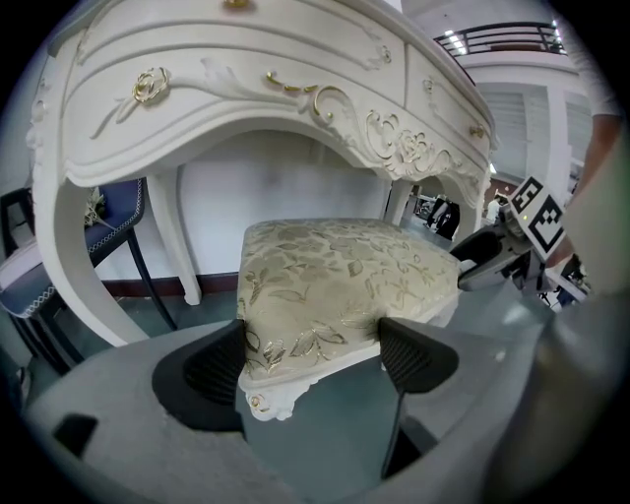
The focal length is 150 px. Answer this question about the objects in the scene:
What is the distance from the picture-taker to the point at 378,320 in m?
0.088

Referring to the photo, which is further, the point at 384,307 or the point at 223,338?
the point at 384,307

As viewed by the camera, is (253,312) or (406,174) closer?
(253,312)

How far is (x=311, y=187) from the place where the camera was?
532 millimetres

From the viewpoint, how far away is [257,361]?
0.069m

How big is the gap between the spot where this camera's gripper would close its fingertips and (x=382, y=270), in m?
0.059

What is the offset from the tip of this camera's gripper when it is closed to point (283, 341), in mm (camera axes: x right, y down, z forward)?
(-26, -4, -38)

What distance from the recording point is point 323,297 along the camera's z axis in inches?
3.71

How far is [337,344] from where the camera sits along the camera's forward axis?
77 mm

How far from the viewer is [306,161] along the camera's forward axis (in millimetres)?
477

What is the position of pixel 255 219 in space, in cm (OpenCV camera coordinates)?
(-22.1, -11.0, 51.8)

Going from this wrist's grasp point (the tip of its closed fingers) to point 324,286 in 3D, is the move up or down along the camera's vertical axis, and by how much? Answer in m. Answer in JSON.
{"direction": "up", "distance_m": 0.027}

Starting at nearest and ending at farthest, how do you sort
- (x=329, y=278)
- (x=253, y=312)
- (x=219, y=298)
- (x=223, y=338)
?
(x=223, y=338) → (x=253, y=312) → (x=329, y=278) → (x=219, y=298)

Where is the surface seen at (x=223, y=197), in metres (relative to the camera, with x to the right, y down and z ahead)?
(-0.310, -0.175, 0.442)

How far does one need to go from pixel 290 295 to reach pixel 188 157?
0.144 metres

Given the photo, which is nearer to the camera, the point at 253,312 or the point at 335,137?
the point at 253,312

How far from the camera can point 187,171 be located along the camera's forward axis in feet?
1.166

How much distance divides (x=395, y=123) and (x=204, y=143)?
0.632 feet

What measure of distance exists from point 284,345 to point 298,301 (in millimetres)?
27

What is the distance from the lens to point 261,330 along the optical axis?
0.075m

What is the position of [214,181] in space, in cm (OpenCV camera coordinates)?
(-33.1, -22.0, 40.6)

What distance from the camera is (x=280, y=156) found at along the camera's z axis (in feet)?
1.436

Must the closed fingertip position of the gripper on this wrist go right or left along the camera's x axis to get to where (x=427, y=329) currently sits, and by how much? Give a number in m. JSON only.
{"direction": "right", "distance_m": 0.048}

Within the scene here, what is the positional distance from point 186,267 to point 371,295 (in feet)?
1.939

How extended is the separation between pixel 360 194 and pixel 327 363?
65.9 cm

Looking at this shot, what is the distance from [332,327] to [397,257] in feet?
0.305

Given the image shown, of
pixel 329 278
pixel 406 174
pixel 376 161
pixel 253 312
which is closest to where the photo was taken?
pixel 253 312
